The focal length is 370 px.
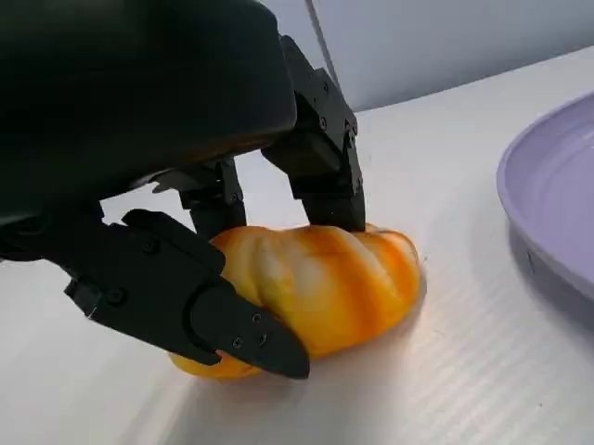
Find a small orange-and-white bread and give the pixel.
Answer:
(324,278)

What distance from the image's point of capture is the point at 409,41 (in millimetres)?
383

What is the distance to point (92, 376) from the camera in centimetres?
20.0

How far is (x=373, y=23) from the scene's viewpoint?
0.385 meters

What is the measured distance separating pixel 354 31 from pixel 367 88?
0.065m

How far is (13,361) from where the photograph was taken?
0.807 feet

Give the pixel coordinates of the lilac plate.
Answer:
(557, 203)

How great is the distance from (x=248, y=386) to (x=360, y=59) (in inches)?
14.84

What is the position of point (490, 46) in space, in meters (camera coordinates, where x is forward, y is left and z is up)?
(0.356, -0.186, 0.176)

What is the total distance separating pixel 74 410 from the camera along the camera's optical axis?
7.14 inches

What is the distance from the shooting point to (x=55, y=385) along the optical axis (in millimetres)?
206

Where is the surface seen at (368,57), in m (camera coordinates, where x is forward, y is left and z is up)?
(0.411, -0.074, 0.189)

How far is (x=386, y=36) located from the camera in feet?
1.273

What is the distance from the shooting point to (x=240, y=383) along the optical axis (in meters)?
0.158

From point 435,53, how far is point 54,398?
0.429m

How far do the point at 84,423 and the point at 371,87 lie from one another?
0.408 metres
